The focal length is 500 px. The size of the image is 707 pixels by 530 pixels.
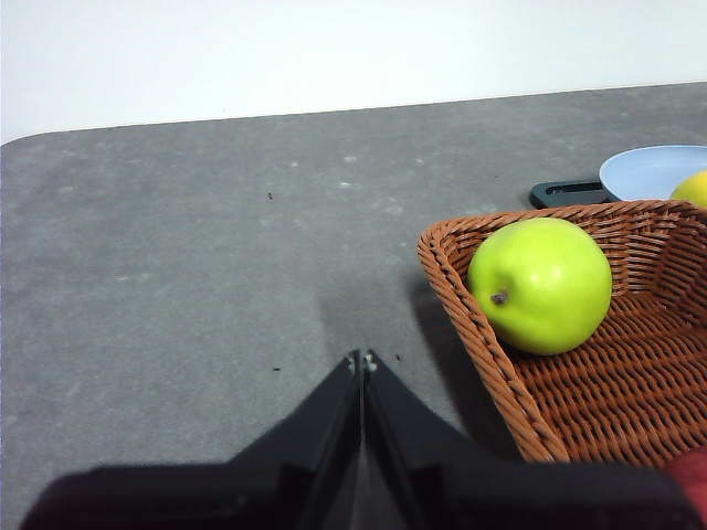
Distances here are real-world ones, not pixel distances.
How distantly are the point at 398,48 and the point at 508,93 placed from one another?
0.196m

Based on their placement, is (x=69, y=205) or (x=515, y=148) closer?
(x=69, y=205)

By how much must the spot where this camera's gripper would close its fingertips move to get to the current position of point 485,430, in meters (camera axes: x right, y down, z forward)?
(0.064, 0.059, 0.128)

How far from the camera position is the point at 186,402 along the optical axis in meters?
0.282

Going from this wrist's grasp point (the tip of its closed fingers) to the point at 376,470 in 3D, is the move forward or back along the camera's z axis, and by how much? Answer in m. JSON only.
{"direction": "back", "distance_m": 0.028}

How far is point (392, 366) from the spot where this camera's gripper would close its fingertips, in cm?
17.3

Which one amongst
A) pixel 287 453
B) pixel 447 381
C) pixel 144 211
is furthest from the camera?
pixel 144 211

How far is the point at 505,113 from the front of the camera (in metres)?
0.723

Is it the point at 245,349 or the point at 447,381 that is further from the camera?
the point at 245,349

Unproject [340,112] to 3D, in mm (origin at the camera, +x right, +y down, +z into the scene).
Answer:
(-32, -229, 748)

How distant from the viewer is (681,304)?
31.9 cm

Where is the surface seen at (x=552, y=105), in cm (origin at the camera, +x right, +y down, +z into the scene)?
(28.3, -23.8, 74.9)

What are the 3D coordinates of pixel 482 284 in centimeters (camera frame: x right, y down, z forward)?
(6.3, 1.0, 26.2)

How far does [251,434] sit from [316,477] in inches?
7.99

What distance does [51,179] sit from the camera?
0.554 metres

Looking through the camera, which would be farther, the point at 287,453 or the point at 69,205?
the point at 69,205

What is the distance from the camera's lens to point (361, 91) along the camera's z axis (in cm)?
74.6

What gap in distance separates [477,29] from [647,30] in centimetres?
28.0

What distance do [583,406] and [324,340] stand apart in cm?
15.4

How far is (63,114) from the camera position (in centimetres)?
68.6

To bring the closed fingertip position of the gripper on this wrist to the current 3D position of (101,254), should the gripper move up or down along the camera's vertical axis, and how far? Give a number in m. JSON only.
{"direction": "up", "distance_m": 0.036}

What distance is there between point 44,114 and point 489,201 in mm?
605

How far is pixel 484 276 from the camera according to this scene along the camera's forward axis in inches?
10.27

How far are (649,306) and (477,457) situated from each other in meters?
0.297

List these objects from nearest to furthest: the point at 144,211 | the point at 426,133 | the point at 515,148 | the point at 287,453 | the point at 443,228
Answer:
the point at 287,453 → the point at 443,228 → the point at 144,211 → the point at 515,148 → the point at 426,133

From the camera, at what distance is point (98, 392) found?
0.290 meters

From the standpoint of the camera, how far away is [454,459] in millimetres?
79
